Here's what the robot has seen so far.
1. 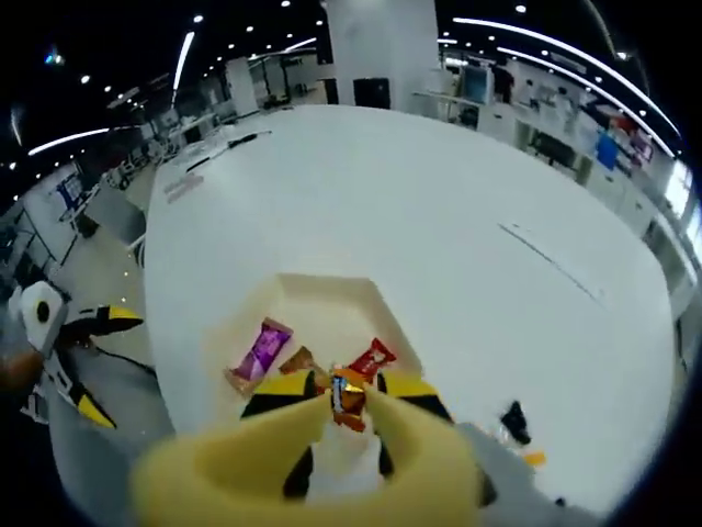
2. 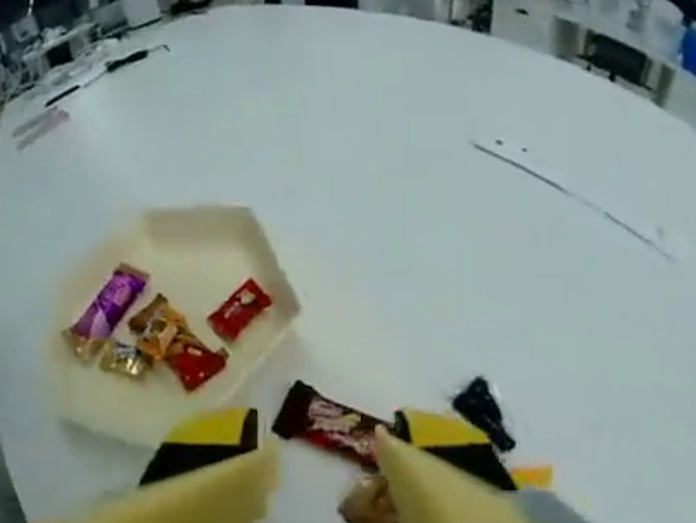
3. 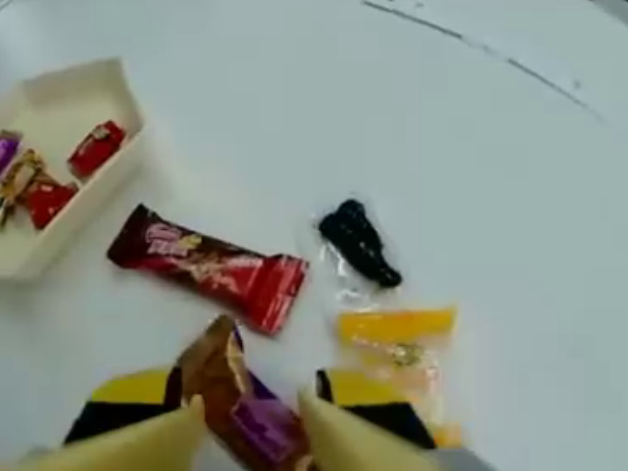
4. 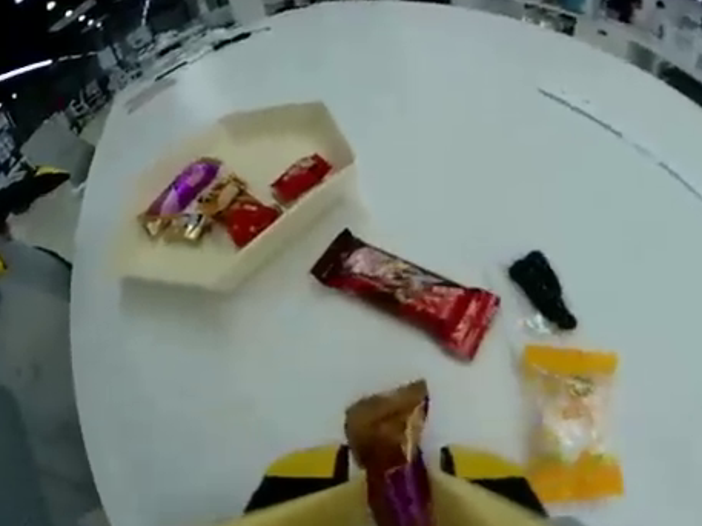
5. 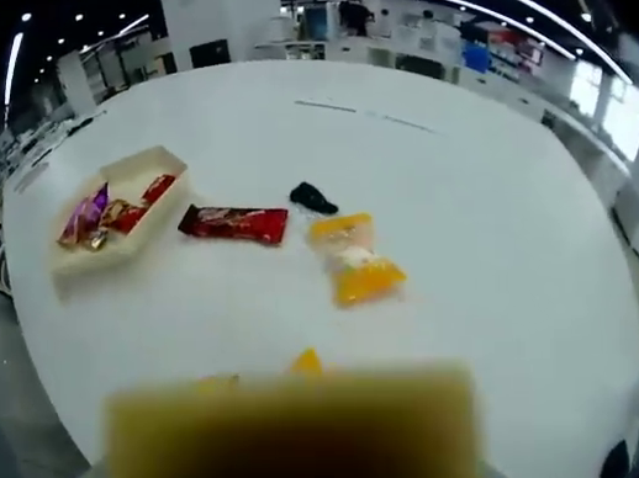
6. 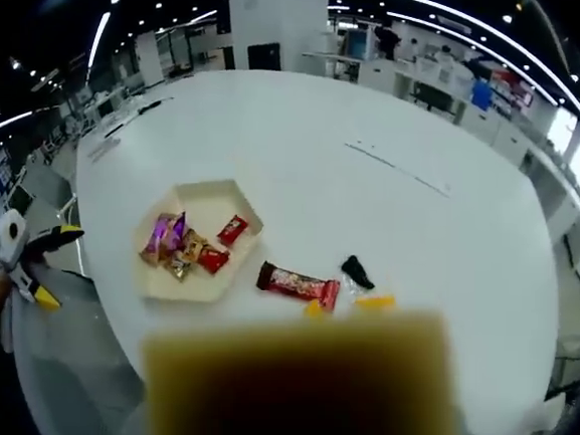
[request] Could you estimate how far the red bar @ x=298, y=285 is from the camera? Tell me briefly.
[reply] Roughly 23.7 cm.
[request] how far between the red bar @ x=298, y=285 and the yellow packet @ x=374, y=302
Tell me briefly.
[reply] Estimated: 9.4 cm.
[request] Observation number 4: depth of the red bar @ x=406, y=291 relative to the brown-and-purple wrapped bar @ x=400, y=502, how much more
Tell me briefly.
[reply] Roughly 6.7 cm farther from the camera.
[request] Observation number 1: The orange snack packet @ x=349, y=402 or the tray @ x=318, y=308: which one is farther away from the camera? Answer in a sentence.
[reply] The tray is more distant.
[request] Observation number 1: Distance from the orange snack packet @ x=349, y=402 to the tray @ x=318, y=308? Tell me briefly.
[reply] Around 16.5 cm, point to point.
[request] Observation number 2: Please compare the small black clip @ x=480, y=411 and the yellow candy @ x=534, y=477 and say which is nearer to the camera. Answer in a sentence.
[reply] It looks like the yellow candy is nearer.
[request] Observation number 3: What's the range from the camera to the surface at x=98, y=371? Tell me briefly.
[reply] Around 14.0 cm.
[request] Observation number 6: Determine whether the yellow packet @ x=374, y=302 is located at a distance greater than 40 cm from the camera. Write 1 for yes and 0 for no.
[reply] 0
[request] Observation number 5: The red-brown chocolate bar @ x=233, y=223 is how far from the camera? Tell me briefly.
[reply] About 21.1 cm.
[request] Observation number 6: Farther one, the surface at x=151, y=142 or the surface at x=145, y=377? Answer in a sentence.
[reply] The farther one is the surface at x=151, y=142.
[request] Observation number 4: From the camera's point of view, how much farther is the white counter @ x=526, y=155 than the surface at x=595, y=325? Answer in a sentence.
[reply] My estimate is 9.6 cm.
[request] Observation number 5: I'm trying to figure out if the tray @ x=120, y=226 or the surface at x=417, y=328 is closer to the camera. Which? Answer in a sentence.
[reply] That's the surface at x=417, y=328.
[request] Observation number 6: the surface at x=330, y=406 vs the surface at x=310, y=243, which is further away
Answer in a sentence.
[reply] The surface at x=310, y=243 lies farther out.
